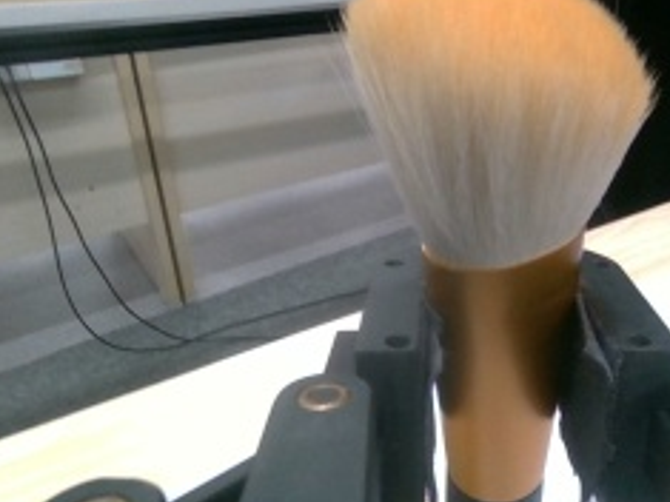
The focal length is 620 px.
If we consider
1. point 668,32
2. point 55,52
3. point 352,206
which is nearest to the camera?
point 55,52

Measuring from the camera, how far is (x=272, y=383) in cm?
40.2

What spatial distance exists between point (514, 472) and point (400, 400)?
36 mm

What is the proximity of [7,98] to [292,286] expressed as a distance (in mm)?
764

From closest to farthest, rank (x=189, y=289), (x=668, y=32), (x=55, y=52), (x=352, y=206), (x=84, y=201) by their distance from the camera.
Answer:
(x=55, y=52) < (x=668, y=32) < (x=84, y=201) < (x=189, y=289) < (x=352, y=206)

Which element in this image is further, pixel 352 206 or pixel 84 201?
pixel 352 206

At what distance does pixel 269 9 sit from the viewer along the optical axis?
978 millimetres

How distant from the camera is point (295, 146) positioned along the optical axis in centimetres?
155.3

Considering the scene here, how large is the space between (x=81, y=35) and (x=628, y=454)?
91.6cm

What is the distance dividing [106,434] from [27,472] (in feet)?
0.13

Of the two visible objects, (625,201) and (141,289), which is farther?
(141,289)

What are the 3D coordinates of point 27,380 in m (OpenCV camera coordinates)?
(-0.633, 0.273, 1.404)

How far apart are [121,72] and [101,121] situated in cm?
10.2

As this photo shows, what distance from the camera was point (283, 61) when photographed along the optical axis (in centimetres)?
143.6

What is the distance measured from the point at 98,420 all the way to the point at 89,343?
1.19 m

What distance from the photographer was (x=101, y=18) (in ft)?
2.95

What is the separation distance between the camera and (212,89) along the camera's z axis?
1389 mm

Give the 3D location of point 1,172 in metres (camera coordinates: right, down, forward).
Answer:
(-0.601, -0.143, 1.243)

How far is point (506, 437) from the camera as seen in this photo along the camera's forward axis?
9.4 centimetres

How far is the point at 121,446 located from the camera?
366 mm

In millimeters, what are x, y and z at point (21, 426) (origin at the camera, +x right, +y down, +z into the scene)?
(-598, 341, 1302)

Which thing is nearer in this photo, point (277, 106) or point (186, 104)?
point (186, 104)

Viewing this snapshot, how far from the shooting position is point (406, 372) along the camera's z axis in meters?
0.08
